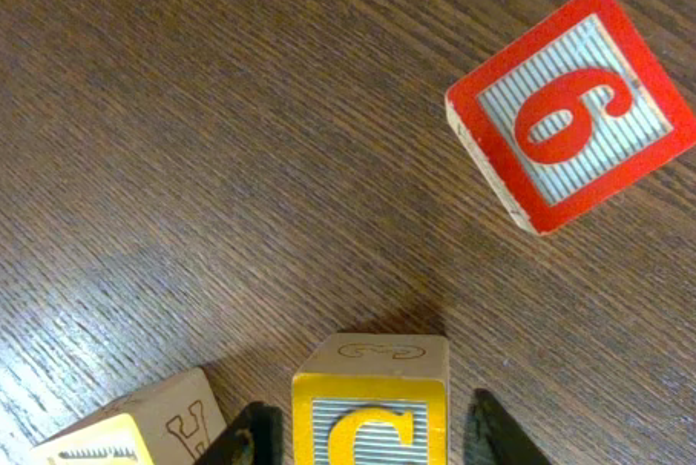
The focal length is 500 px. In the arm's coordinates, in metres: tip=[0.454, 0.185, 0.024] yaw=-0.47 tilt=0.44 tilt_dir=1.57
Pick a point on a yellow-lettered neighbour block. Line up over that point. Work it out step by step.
Yellow-lettered neighbour block: pixel (132, 458)
Where the gripper would land: (351, 427)
Error right in the picture ≈ -0.048 m
Error up in the picture ≈ -0.012 m
Picture right, in the arm's axes = (cos(yaw), sin(yaw)) = (cos(-0.47), sin(-0.47)) = (0.892, -0.453)
Picture up, in the arm's axes = (-sin(yaw), cos(yaw)) = (0.453, 0.892)
Move = error right * picture right + error up * picture up = -0.048 * (0.892, -0.453) + (-0.012) * (0.453, 0.892) = (-0.048, 0.011) m
New position = tip + move = (0.454, 0.185) + (-0.048, 0.011) = (0.406, 0.196) m
Distance to move = sqrt((-0.048)^2 + 0.011^2) = 0.049 m
Lined up already (within 0.02 m)? 0.049 >= 0.02, so no
